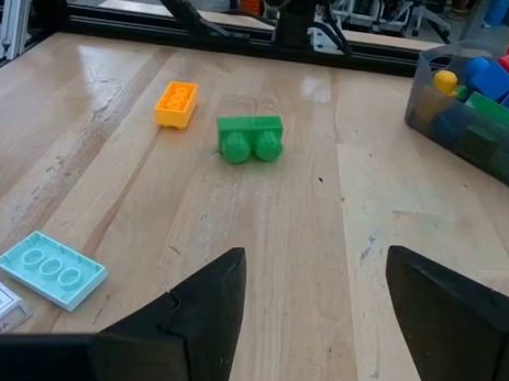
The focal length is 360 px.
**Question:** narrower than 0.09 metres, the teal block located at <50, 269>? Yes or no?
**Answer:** Yes.

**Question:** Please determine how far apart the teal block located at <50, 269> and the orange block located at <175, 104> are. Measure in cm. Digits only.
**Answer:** 21

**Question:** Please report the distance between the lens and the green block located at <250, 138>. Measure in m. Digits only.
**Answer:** 0.34

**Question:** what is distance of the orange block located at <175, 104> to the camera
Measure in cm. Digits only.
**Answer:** 38

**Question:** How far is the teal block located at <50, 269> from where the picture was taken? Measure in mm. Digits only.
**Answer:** 234

